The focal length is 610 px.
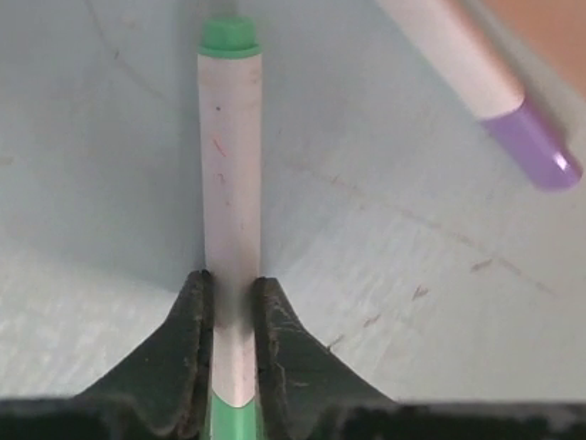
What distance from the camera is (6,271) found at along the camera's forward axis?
0.435ft

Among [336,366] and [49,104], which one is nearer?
[336,366]

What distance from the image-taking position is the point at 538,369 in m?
0.199

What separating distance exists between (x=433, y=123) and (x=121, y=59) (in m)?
0.075

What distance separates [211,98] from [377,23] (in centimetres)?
4.3

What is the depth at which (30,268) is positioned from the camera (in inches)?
5.29

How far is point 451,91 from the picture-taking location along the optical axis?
0.149m

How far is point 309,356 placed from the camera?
0.094 meters

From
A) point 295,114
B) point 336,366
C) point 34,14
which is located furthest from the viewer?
point 295,114

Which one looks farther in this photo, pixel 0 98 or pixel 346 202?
pixel 346 202

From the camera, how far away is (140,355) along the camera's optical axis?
0.094 meters

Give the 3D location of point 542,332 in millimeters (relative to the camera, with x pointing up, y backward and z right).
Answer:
(-34, -193, 76)

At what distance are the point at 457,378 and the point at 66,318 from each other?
117 millimetres

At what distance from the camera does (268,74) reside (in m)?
0.133

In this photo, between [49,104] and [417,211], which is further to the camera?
[417,211]

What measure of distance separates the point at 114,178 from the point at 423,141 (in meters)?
0.074

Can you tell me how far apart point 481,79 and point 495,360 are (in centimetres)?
9.3

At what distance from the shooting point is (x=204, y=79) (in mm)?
120

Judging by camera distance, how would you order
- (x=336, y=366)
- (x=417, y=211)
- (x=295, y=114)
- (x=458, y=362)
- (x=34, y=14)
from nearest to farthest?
(x=336, y=366), (x=34, y=14), (x=295, y=114), (x=417, y=211), (x=458, y=362)

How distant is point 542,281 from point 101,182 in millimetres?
129

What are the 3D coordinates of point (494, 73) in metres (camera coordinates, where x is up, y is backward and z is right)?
(0.033, -0.140, 0.045)

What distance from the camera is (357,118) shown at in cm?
14.4

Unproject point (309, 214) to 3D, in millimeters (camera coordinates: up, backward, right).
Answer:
(1, -151, 4)
